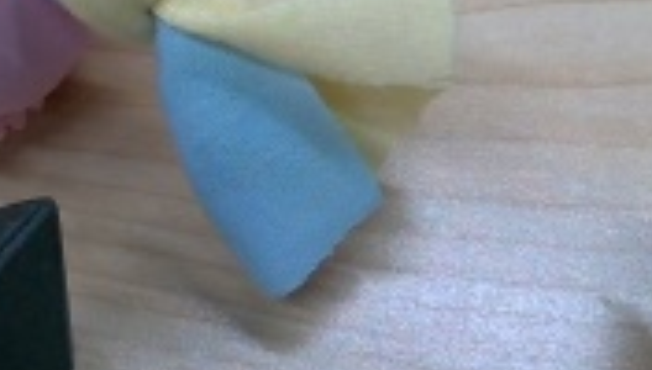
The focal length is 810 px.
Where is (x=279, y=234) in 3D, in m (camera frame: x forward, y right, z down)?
(0.092, -0.005, 0.006)

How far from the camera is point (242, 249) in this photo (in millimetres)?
93

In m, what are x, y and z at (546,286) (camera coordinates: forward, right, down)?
(0.106, 0.029, 0.014)

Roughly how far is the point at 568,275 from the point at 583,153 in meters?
0.020

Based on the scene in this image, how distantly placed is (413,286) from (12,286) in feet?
0.167

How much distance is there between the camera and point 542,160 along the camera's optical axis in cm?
11.6

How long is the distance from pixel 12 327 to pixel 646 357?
2.98 inches

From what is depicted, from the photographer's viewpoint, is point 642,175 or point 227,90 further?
point 642,175

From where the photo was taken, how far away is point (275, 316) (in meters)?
0.103

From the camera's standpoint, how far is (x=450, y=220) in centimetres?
11.1

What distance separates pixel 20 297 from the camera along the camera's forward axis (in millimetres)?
78

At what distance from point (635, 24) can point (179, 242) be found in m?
0.079

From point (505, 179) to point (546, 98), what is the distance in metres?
0.016

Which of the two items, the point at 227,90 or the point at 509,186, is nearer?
the point at 227,90

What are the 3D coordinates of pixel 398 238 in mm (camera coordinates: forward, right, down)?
(109, 10, 7)

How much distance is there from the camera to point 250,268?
95 mm

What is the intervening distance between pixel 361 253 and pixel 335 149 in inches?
0.76

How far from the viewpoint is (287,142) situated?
91 millimetres

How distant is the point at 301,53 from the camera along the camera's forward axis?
0.088 metres

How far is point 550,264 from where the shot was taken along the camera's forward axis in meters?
0.108

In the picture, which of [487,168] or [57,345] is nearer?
[57,345]
